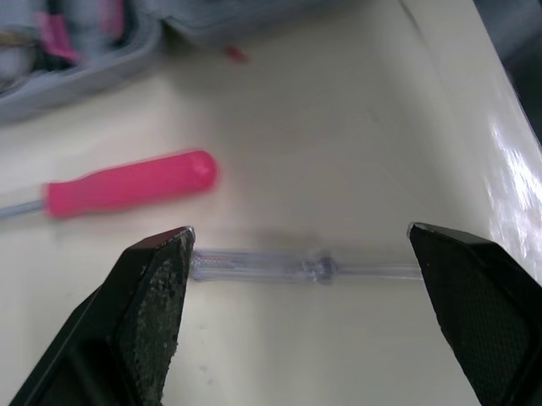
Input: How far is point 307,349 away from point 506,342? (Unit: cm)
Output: 8.8 centimeters
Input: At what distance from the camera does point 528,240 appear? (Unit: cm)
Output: 13.8 centimeters
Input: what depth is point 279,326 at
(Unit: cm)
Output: 14.0 centimeters
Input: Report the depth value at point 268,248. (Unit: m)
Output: 0.145 meters
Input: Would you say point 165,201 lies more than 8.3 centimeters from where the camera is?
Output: Yes
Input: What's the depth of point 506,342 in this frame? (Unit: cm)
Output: 6.2 centimeters
